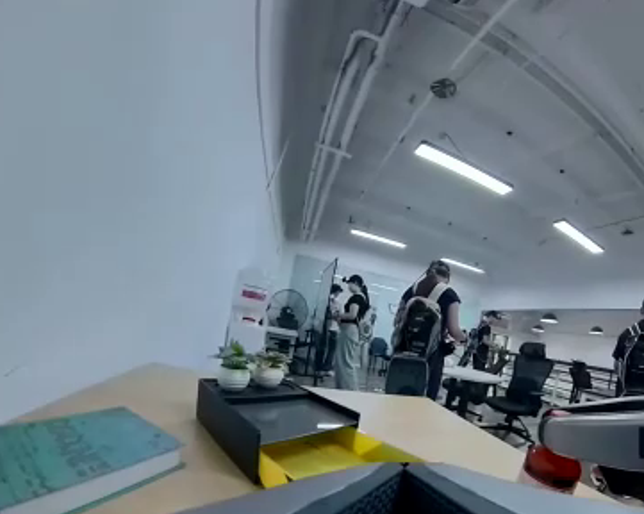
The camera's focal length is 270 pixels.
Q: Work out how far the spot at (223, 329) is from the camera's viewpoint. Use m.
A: I'd say 2.111 m.
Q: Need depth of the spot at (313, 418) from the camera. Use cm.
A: Close to 42.7 cm.
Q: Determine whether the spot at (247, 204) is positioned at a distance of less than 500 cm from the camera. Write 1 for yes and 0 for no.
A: 1
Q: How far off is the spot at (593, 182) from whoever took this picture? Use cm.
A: Close to 274.1 cm.
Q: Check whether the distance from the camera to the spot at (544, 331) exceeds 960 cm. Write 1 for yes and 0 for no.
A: 0
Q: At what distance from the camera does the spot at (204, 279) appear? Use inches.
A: Looks like 60.2 in.
